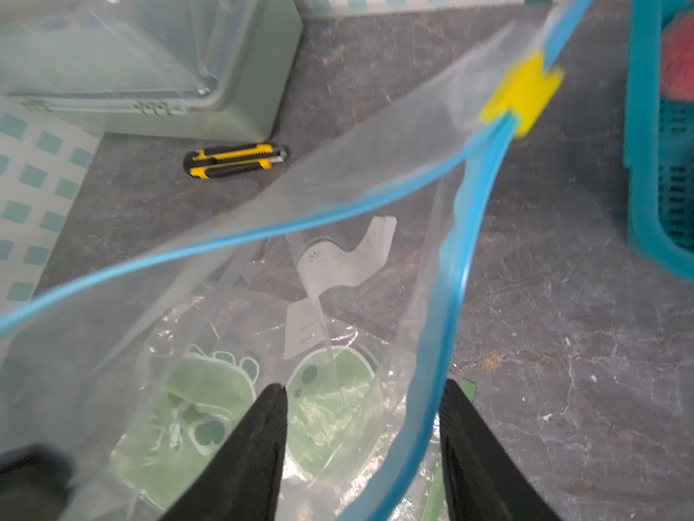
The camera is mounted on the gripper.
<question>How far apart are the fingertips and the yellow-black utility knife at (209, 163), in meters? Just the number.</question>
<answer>0.420</answer>
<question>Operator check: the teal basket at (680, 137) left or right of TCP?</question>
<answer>right</answer>
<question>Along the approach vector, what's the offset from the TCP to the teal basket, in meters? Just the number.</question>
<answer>0.226</answer>
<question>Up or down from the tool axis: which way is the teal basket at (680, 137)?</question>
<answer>up</answer>
